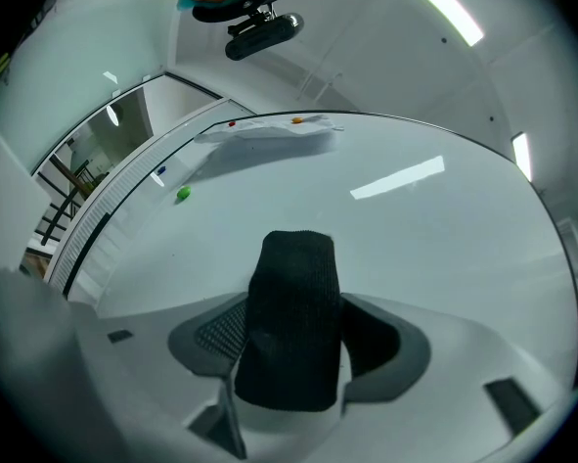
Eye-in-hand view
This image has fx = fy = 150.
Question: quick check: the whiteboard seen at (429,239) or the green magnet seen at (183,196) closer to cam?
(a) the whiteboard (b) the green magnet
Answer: (a)

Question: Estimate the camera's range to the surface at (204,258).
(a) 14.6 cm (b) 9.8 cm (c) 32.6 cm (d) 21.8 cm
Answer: (a)

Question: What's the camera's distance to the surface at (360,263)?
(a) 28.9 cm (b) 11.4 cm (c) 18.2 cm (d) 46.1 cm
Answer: (b)

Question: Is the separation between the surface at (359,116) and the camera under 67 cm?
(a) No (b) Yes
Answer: (b)

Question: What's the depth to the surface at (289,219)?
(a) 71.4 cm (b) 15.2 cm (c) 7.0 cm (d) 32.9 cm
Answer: (b)

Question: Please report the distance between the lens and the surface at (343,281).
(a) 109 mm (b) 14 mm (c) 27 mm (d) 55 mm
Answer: (a)

